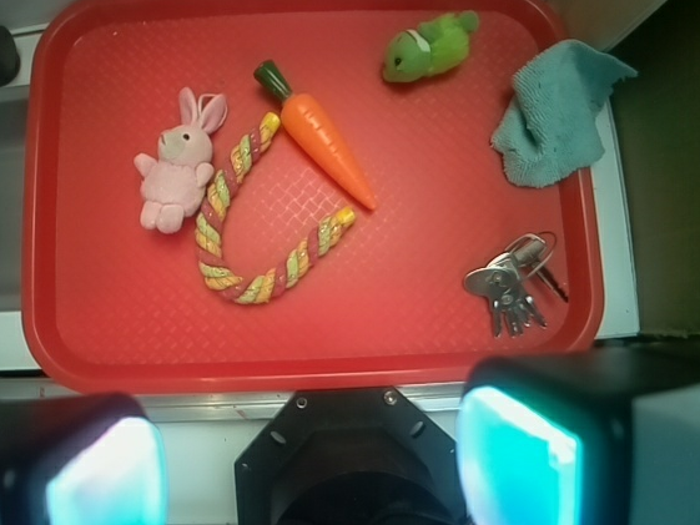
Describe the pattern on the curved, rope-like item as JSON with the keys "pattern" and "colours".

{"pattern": "twisted spiral stripes", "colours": ["yellow", "green", "red"]}

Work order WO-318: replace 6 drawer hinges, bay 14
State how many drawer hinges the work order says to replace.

6 drawer hinges

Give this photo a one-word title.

Assortment

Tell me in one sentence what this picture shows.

A view from above of a tray holding a pink plush bunny, a toy carrot, a twisted multicoloured rope, a green plush toy, a teal cloth and a bunch of keys.

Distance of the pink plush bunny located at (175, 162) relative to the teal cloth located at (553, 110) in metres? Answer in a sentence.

The real-world distance between the teal cloth located at (553, 110) and the pink plush bunny located at (175, 162) is approximately 0.264 metres.

